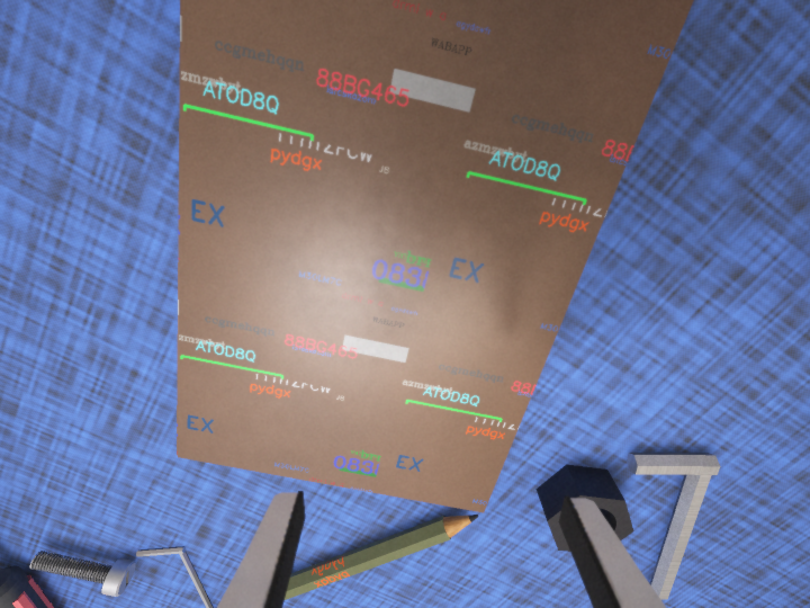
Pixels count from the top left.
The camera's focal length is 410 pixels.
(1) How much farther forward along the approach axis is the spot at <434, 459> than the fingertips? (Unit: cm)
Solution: approx. 5.6 centimeters
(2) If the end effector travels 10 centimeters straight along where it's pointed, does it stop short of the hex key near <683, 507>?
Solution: no
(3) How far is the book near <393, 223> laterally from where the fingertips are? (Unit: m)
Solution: 0.011 meters left
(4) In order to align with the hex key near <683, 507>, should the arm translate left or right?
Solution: right
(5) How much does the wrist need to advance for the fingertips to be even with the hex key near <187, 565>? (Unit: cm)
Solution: approx. 6.8 centimeters
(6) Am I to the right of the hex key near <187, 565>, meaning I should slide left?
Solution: yes
